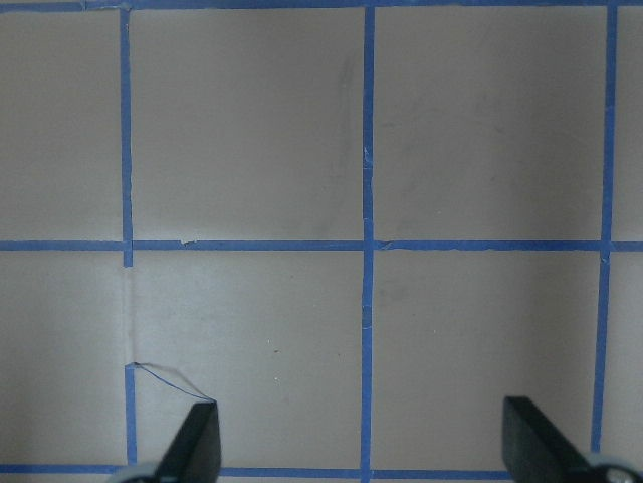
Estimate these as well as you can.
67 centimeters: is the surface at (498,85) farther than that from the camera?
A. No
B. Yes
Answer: A
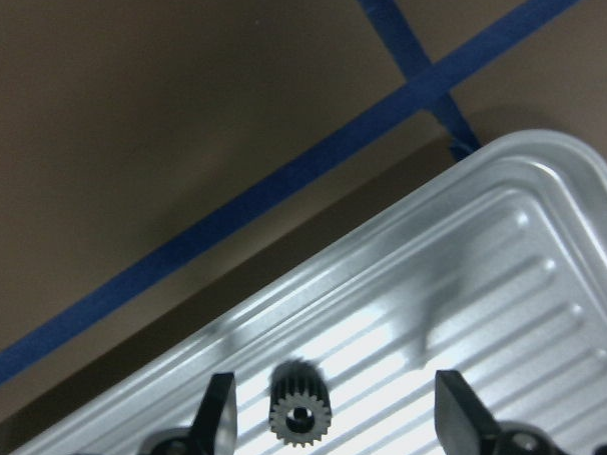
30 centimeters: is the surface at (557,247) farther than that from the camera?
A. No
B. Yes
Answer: A
